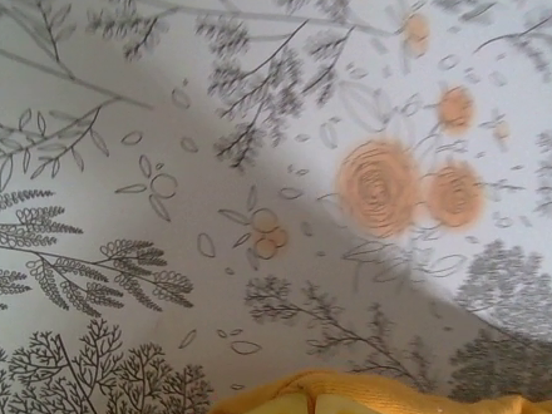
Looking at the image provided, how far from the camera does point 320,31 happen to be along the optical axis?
18.9cm

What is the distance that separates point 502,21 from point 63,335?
22.8 centimetres

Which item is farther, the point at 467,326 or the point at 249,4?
the point at 467,326

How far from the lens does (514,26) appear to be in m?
0.234

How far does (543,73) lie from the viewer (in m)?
0.241

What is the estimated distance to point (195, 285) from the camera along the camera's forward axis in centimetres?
16.5

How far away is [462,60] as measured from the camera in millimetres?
219

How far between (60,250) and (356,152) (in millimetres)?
112

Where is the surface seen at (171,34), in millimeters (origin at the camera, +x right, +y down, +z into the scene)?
(-34, -56, 166)

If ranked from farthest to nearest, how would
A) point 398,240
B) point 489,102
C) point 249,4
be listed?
point 489,102, point 398,240, point 249,4

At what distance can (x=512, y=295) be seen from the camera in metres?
0.227

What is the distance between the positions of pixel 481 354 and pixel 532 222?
71 millimetres

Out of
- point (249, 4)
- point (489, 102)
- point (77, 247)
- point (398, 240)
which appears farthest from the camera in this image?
point (489, 102)

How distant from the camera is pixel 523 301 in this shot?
0.757ft

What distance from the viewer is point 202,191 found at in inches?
6.61

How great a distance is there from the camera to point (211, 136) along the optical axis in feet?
0.558

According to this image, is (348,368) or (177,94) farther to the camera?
(348,368)

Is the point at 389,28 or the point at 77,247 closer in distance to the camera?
the point at 77,247

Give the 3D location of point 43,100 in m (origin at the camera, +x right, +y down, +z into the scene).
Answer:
(-0.069, -0.031, 0.149)

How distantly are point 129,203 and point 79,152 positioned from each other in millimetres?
21

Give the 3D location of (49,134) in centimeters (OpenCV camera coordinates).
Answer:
(-6.7, -2.1, 15.0)

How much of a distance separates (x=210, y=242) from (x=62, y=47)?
0.075 m

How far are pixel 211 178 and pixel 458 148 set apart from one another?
0.115 metres
